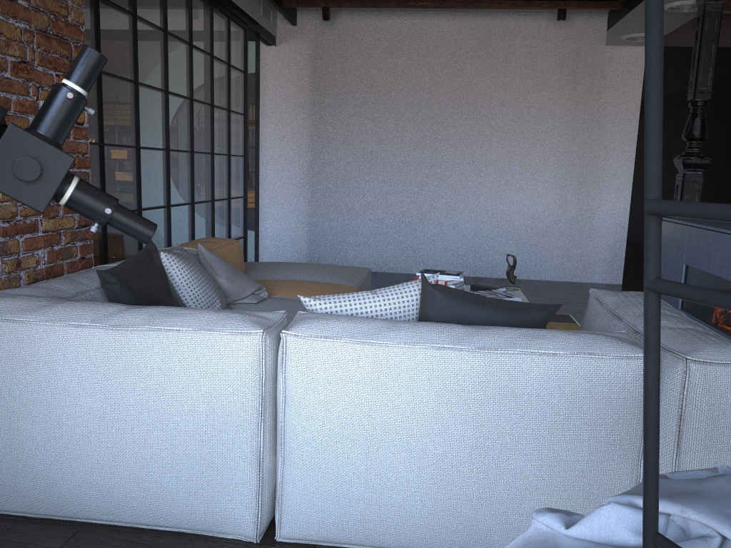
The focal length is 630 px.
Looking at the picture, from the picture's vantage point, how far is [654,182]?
0.45 metres

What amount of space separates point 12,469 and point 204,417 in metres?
0.62

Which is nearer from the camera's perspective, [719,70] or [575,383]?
[575,383]

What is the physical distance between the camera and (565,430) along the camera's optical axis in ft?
5.56

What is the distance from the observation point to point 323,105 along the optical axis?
22.2 ft

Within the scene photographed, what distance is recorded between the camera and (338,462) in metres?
1.77

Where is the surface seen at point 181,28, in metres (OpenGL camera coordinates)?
(-1.26, 1.71, -4.34)

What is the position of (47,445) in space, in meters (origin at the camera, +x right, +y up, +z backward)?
(-0.93, -0.49, -1.85)

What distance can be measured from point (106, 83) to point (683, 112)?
847 centimetres

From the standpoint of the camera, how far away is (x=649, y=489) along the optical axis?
1.64ft

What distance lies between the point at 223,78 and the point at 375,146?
6.67 ft

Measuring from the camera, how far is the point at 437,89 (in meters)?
6.60

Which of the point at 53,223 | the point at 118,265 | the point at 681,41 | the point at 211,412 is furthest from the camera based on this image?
the point at 681,41

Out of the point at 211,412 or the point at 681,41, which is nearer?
the point at 211,412

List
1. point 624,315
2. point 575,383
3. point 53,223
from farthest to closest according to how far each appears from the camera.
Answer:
point 53,223
point 624,315
point 575,383

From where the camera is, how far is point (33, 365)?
72.7 inches

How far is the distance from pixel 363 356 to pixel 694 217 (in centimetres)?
138

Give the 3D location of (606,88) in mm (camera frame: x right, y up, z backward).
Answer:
(2443, 1927, -6419)

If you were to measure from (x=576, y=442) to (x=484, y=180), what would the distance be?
5263 mm

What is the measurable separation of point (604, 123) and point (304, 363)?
5684 millimetres

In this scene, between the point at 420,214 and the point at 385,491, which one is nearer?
the point at 385,491

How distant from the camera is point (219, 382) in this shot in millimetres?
1794

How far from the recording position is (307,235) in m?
7.01
